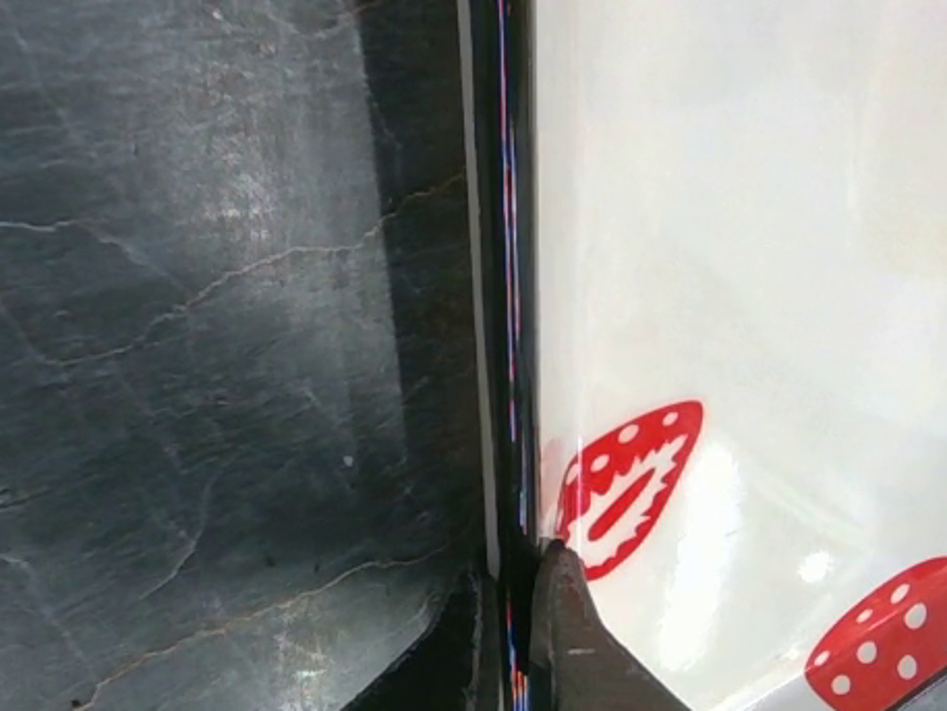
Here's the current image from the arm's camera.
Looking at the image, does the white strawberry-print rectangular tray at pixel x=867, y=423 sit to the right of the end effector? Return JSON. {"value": true}
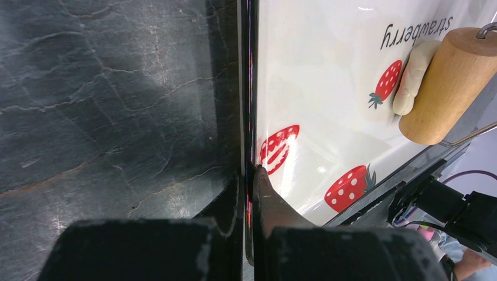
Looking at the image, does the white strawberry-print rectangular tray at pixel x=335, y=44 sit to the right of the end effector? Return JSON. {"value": true}
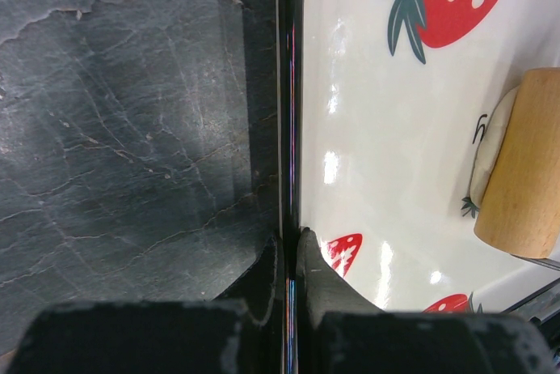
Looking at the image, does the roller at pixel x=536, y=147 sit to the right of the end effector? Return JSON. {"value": true}
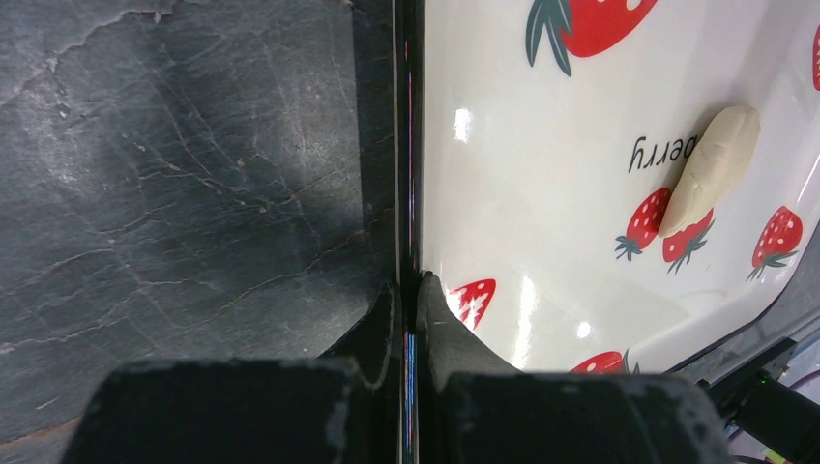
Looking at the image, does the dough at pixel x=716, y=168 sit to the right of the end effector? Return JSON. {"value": true}
